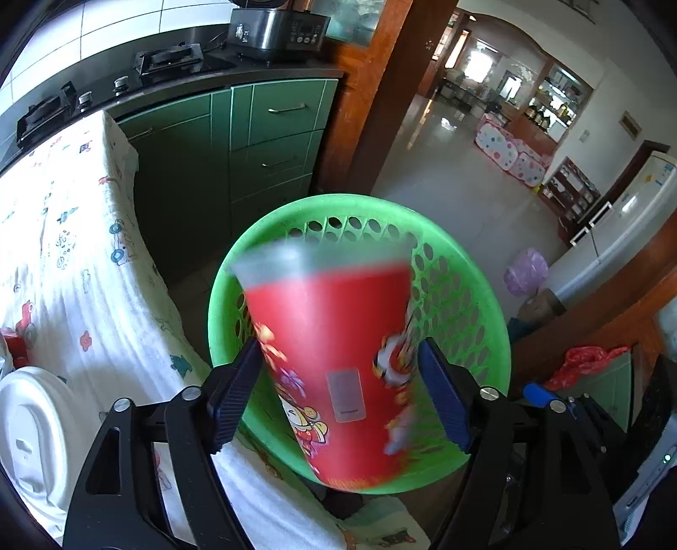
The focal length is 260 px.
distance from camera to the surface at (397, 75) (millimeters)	689
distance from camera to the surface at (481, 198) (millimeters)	2025
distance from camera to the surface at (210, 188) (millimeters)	714
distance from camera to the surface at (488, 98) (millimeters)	3707
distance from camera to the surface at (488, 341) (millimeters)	229
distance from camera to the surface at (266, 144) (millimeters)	743
